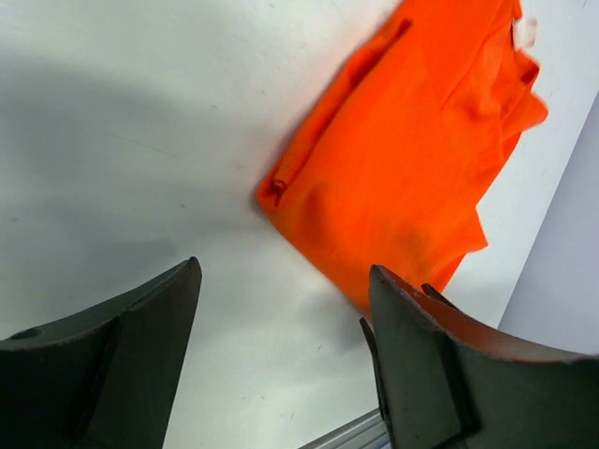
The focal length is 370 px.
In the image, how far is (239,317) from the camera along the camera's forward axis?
226mm

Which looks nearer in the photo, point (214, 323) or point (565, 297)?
point (214, 323)

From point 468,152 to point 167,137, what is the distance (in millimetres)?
270

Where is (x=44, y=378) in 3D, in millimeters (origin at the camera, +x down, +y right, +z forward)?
(25, -42, 60)

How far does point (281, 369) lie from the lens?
0.27 metres

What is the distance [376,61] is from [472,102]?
0.12m

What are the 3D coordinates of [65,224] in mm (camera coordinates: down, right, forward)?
(-1, -92, 145)

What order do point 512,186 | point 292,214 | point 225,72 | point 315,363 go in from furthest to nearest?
point 512,186 > point 315,363 > point 292,214 > point 225,72

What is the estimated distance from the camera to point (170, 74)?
15.1cm

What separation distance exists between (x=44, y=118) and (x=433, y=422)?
6.01 inches

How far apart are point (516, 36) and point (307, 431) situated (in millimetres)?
399

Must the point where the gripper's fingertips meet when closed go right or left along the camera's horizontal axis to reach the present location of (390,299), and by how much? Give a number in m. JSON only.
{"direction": "right", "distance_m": 0.035}

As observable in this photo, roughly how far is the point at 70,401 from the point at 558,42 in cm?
55.2

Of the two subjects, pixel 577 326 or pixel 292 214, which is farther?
pixel 577 326

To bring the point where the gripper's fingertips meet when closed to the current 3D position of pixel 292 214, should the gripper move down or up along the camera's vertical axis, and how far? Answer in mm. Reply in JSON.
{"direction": "up", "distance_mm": 24}

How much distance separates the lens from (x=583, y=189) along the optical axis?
679 millimetres

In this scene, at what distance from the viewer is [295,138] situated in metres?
0.20

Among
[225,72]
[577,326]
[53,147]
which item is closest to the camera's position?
[53,147]

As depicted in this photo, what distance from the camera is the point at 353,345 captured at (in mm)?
337

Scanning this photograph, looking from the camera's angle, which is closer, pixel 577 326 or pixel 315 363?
pixel 315 363

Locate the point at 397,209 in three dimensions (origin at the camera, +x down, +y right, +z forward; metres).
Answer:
(-0.013, 0.072, 0.268)

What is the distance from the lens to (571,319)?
68.3 centimetres

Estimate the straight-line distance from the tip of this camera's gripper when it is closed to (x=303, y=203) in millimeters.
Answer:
59

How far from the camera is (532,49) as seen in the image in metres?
0.38

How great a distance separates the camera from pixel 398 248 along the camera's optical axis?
29.0 centimetres

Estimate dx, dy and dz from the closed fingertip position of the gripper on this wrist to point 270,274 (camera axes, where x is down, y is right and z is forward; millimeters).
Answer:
(12, -11, 83)

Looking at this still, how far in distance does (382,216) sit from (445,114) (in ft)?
0.28
